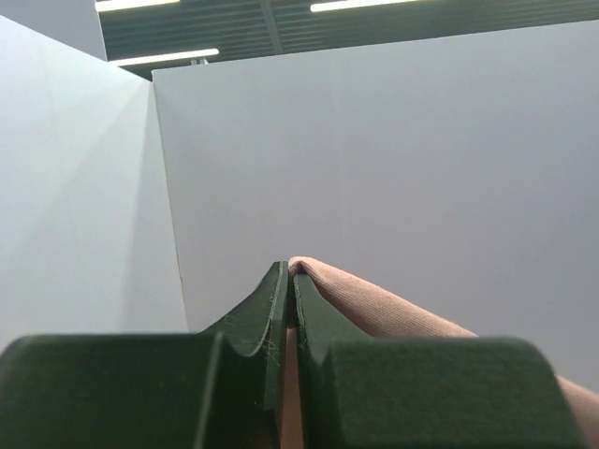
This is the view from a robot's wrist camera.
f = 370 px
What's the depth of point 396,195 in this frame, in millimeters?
794 mm
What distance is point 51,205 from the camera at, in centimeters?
50.0 cm
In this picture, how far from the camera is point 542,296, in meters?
0.808 m
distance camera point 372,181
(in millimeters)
794 mm
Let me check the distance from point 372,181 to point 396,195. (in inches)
2.3 in
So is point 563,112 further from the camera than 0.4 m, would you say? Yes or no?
yes
